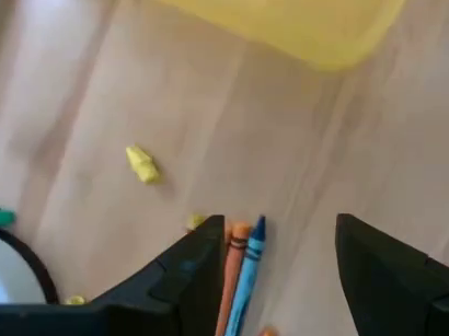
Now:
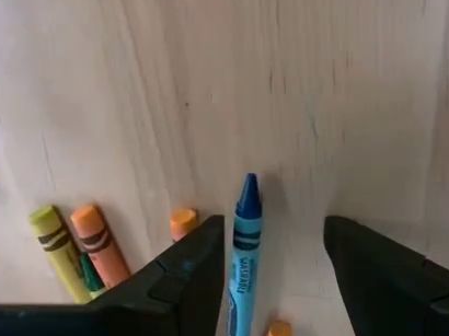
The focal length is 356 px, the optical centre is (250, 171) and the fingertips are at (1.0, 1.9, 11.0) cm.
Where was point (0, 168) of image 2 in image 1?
[186, 179]
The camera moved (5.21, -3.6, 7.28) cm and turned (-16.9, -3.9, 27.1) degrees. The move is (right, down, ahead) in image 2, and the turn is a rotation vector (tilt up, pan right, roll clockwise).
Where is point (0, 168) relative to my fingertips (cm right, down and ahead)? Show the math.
Same point in image 1: (186, 179)
Lens distortion: small
Without the rotation = (186, 179) rotated by (16.9, 3.9, -27.1) degrees = (195, 100)
Parallax in x = 195 − 0 = 195 px
Pixels from centre = 195 − 250 = -55 px
Depth = (focal length × move right − pixels from centre × move ahead) ÷ parallax = (356 × 5.21 − (-55) × 7.28) ÷ 195 = (1854.76 − (-400.4)) ÷ 195 = 2255.16 ÷ 195 = 11.6 cm
Right of the camera = (x − centre x) × depth ÷ focal length = (0 − 250) × 11.6 ÷ 356 = -8.1 cm
Down from the camera = (y − centre y) × depth ÷ focal length = (168 − 171) × 11.6 ÷ 356 = -0.1 cm
Offset = (right, down, depth) − fingertips = (-8.1, -0.1, 11.6) − (1.0, 1.9, 11.0) = (-9.1, -2.0, 0.6) cm
Between the fingers? no
